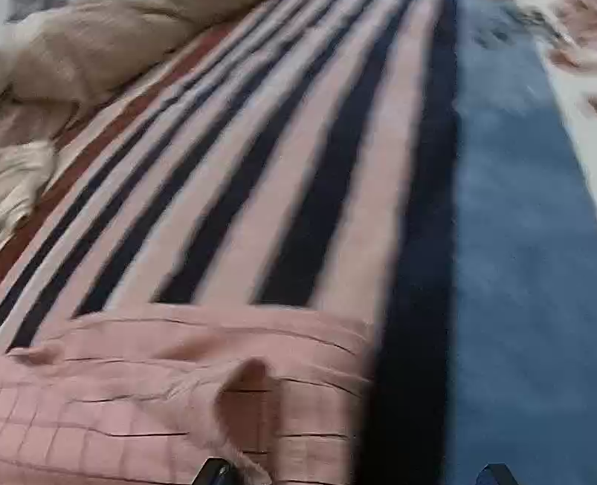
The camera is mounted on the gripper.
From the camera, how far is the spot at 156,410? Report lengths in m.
The spot at 156,410 sits about 0.125m away.

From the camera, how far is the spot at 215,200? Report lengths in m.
The spot at 215,200 sits about 0.301m away.

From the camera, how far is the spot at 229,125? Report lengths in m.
The spot at 229,125 sits about 0.406m away.

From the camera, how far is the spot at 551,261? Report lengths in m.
The spot at 551,261 sits about 0.164m away.

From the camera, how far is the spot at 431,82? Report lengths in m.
The spot at 431,82 sits about 0.330m away.

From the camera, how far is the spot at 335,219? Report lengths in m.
The spot at 335,219 sits about 0.236m away.

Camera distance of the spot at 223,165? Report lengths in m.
Maybe 0.339m.

